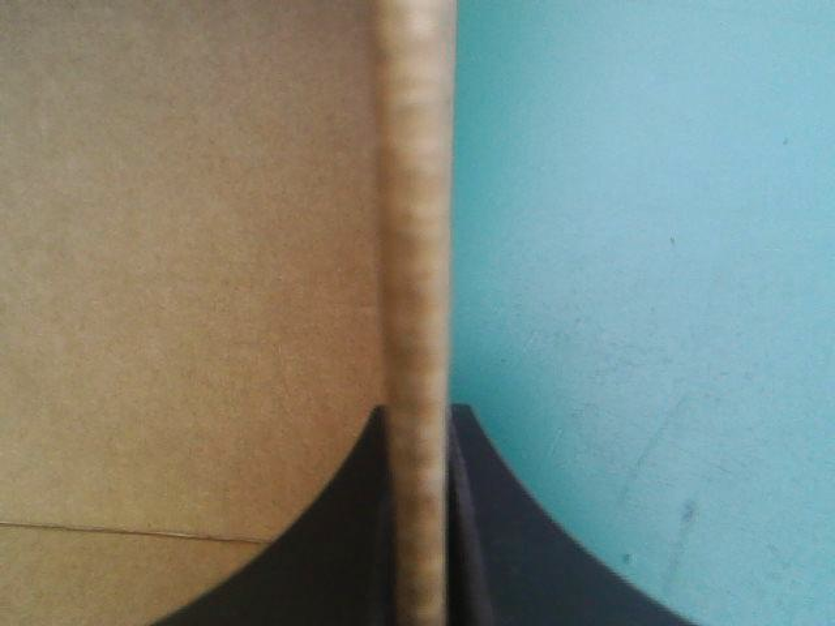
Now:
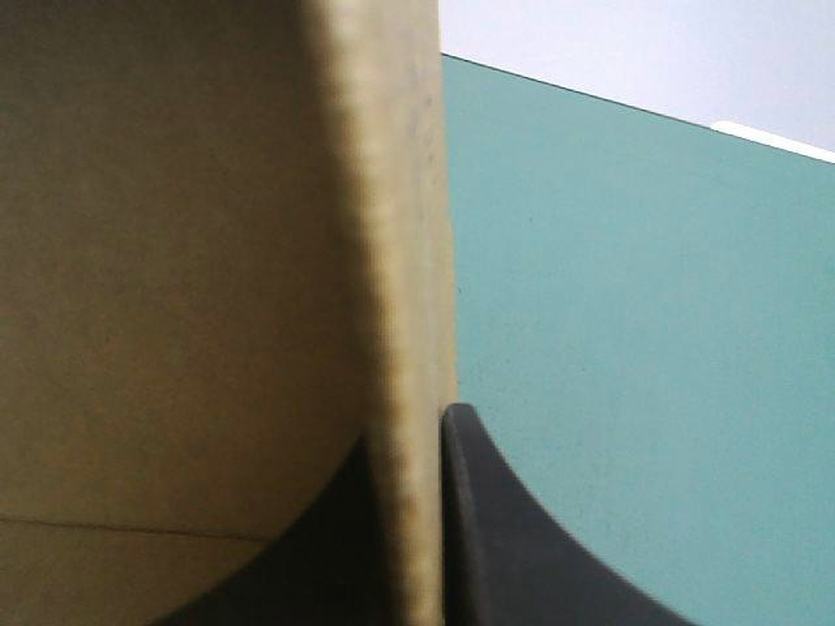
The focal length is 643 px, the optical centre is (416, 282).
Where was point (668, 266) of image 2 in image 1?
out of view
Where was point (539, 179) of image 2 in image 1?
[776, 85]
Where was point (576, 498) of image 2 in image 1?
[813, 522]
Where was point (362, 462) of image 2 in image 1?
on the gripper
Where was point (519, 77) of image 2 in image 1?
out of view
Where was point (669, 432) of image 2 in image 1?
out of view
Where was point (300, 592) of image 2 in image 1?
on the gripper
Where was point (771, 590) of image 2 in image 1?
out of view
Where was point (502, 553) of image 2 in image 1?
on the gripper
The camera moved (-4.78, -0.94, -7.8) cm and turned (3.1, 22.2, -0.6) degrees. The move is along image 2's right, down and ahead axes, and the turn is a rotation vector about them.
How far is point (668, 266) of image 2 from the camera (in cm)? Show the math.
In image 1: out of view, so can't triangulate
Depth ≈ 51.3 cm
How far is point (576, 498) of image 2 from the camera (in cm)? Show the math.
In image 1: (813, 522)
Lens distortion: small
With the camera's turn undone = (813, 522) rotated by (-3.1, -22.2, 0.6) degrees = (526, 529)
Shift in x = 526 - 576 = -50 px
Pixels from centre = 526 - 416 = 110 px
Depth = (focal length * move right - pixels from centre * move ahead) / shift = (643 * (-4.78) - 110 * (-7.8)) / (-50) = (-3073.54 - (-858)) / (-50) = -2215.54 / (-50) = 44.3 cm
